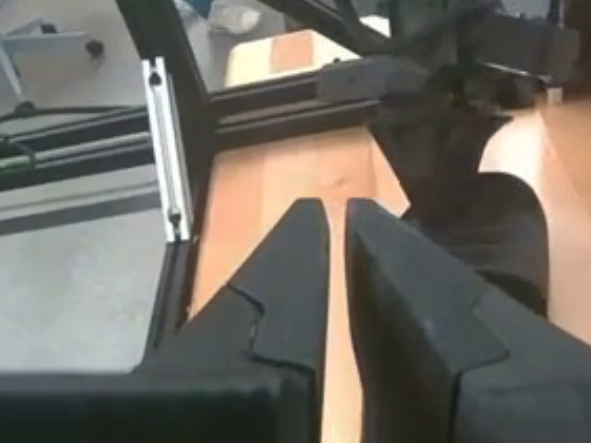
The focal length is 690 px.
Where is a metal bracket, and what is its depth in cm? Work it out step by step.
Position in the image: (162, 114)
Edge pixels: (155, 60), (181, 243)
Size in pixels = √((181 − 155)² + (243 − 60)²) = 185 px
Real size ≈ 15.0 cm
Distance = focal length × real size ÷ size in pixels = 690 × 15.0 ÷ 185 = 55.9 cm
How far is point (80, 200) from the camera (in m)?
2.00
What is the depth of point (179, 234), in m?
0.54
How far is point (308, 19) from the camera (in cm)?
54.2
